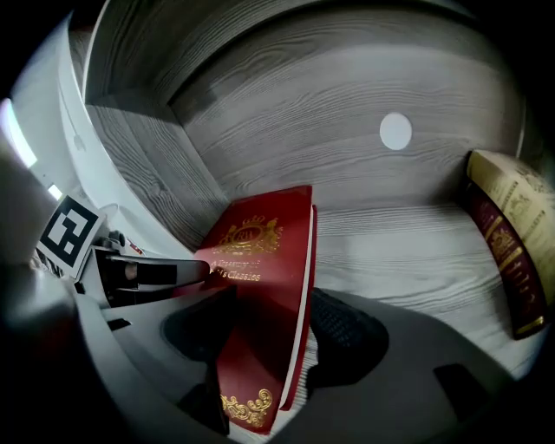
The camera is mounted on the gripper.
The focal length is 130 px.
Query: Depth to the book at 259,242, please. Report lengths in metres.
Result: 0.132 m or so.
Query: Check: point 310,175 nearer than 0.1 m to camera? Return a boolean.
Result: False
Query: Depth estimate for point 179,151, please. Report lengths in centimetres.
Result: Its depth is about 17.1 cm.
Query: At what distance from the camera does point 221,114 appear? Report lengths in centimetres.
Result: That's 14.9 cm.
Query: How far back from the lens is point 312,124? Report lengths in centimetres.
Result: Roughly 13.7 cm from the viewpoint.
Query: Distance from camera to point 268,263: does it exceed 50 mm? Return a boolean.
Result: True
